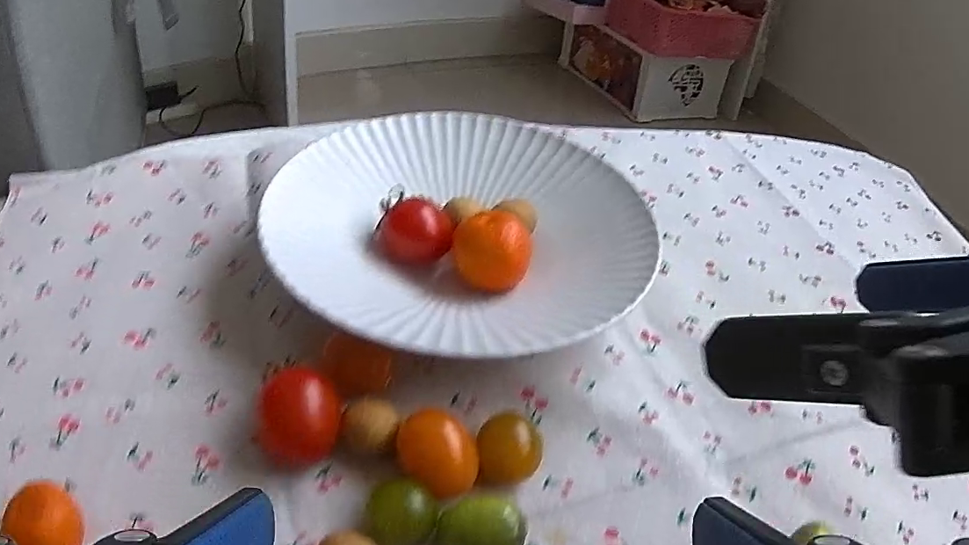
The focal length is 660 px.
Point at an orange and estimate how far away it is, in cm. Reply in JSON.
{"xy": [491, 249], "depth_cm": 33.0}
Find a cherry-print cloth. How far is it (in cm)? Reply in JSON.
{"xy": [125, 328], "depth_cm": 31.4}
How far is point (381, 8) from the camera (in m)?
1.278
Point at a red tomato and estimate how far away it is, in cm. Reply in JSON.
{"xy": [300, 407], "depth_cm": 25.7}
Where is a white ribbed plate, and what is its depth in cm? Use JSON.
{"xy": [598, 240], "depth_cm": 35.9}
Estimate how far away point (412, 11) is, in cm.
131.5
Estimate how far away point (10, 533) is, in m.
0.202
